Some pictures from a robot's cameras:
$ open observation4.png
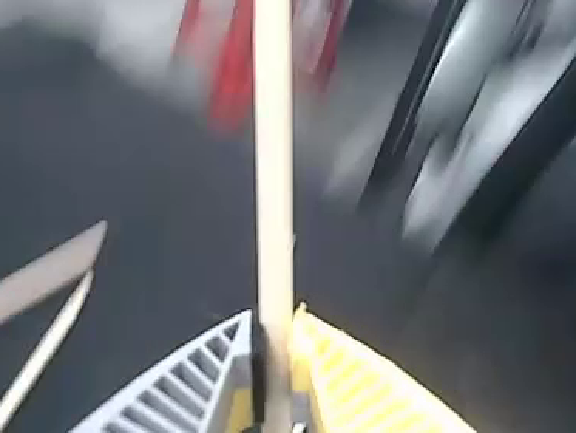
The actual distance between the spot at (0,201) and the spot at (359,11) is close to 1.785 meters.
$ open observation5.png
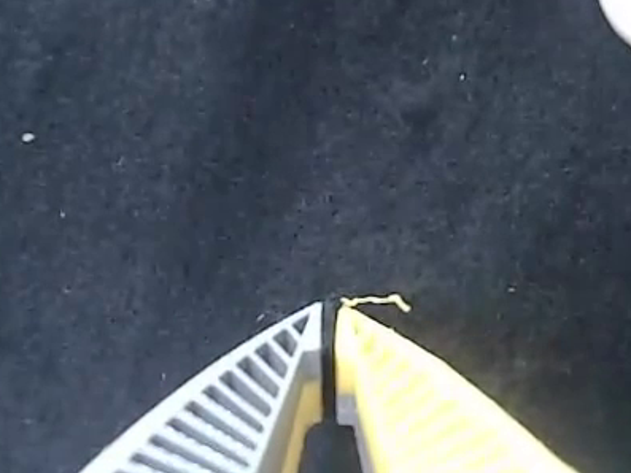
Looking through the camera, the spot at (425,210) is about 0.141 meters away.
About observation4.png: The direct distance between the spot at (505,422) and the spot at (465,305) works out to 0.083 meters.
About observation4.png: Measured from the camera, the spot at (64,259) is 0.422 meters away.
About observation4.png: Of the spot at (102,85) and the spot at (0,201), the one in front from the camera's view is the spot at (0,201).
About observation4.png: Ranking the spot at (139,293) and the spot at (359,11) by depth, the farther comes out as the spot at (359,11).
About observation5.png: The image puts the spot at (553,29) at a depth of 0.138 meters.
